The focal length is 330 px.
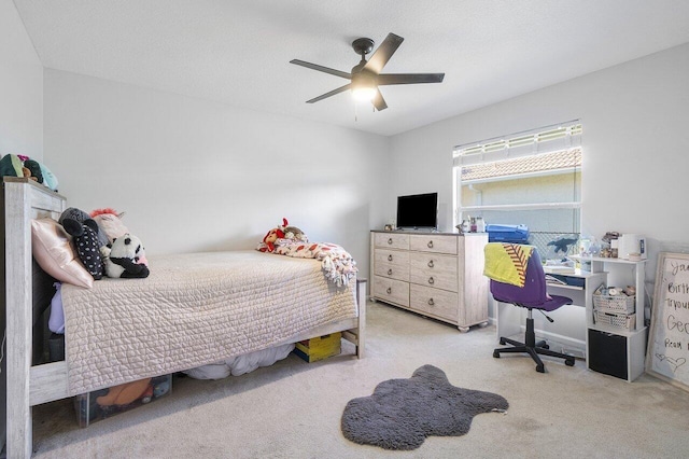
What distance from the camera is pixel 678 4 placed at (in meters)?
1.92

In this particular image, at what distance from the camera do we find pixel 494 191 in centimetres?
371

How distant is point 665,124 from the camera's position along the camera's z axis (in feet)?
8.03

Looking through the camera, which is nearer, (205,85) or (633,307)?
(633,307)

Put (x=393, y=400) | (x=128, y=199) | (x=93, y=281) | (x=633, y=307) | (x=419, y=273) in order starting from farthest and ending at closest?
(x=419, y=273), (x=128, y=199), (x=633, y=307), (x=393, y=400), (x=93, y=281)

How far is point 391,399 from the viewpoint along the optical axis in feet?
6.61

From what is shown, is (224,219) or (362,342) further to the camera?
(224,219)

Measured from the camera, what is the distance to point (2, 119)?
1833mm

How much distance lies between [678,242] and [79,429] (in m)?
4.03

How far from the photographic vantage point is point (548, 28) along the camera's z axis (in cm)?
215

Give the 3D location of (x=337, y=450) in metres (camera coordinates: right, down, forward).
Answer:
(-0.03, 1.07, 1.58)

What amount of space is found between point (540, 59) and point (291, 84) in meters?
2.11

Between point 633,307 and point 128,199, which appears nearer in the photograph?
point 633,307

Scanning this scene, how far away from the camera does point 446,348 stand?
2.86m

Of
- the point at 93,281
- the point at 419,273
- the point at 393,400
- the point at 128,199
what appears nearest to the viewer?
the point at 93,281

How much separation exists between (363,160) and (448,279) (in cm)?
212

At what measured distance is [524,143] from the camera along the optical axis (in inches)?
132

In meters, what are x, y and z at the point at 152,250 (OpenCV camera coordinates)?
(-1.87, 0.20, 3.16)

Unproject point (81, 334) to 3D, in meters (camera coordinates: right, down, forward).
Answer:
(-1.27, 0.51, 1.57)

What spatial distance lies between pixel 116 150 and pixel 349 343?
2.78 m

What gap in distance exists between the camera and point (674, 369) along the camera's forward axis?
223cm

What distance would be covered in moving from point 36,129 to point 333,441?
3.08 metres

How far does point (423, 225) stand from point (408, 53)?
213cm
